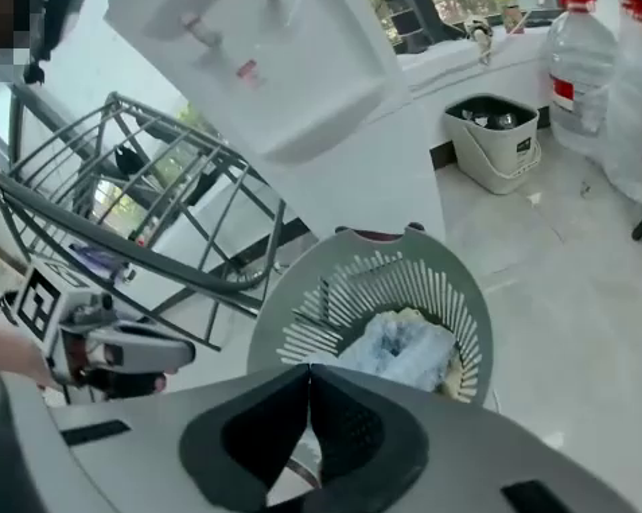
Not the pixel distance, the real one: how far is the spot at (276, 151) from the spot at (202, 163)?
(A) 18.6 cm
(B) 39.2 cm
B
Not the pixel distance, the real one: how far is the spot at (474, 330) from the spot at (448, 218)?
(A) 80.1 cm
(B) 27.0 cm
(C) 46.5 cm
C
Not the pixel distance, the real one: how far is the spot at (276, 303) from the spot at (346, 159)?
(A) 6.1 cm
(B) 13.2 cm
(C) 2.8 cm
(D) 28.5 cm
D
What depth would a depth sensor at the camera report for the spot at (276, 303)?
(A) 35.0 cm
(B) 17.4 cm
A
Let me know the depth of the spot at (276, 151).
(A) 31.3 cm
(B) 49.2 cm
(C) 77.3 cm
A
